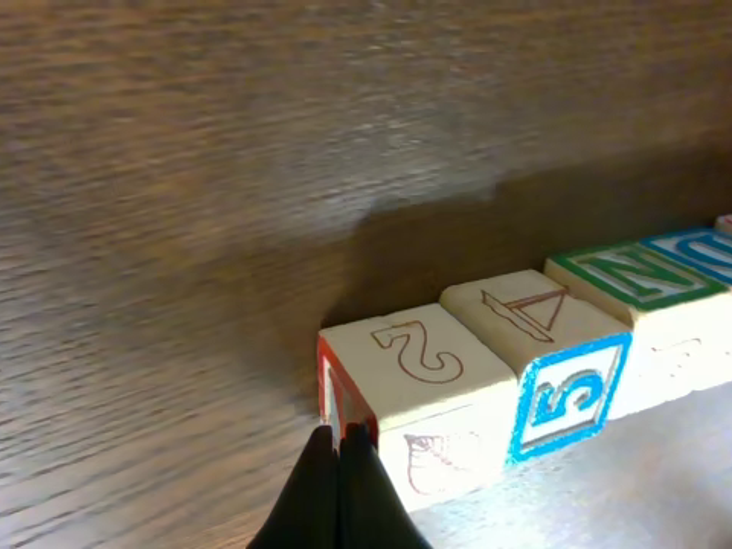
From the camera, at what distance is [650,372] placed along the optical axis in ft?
0.381

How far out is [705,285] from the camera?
4.67 inches

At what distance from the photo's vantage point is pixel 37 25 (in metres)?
0.068

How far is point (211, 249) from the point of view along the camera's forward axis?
0.093m

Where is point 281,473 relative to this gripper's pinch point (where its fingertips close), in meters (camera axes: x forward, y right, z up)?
(0.032, -0.017, -0.017)

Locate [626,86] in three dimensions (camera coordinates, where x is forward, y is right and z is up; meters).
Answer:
(0.116, 0.060, 0.043)

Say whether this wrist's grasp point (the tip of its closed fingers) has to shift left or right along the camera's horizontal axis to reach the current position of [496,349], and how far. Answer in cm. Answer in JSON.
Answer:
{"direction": "right", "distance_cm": 3.2}

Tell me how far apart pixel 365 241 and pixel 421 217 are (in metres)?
0.014

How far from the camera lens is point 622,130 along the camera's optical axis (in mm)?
122

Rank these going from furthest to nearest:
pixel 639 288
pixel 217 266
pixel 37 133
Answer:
pixel 639 288 → pixel 217 266 → pixel 37 133

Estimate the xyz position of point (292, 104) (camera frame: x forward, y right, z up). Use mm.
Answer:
(87, -13, 30)

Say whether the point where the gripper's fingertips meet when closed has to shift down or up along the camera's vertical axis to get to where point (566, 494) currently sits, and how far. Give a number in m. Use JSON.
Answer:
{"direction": "down", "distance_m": 0.052}

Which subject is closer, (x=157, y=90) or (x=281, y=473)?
(x=157, y=90)

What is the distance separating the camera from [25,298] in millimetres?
83

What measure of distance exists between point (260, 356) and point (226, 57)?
0.060 m

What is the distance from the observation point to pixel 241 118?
0.277ft

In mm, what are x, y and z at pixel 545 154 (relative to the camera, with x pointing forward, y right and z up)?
(115, 41, 27)

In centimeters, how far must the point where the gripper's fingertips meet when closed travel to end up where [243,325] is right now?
3.2

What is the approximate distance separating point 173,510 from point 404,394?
0.225 feet

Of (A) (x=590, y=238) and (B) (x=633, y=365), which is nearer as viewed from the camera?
(B) (x=633, y=365)

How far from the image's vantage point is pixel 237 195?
0.090 metres

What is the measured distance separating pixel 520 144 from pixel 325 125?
4.6 cm

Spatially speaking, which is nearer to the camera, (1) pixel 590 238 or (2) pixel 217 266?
(2) pixel 217 266

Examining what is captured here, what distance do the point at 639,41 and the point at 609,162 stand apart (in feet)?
0.089

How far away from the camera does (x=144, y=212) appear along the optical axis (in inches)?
3.34

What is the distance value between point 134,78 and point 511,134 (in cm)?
7.6

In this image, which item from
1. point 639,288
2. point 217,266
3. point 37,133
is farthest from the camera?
point 639,288
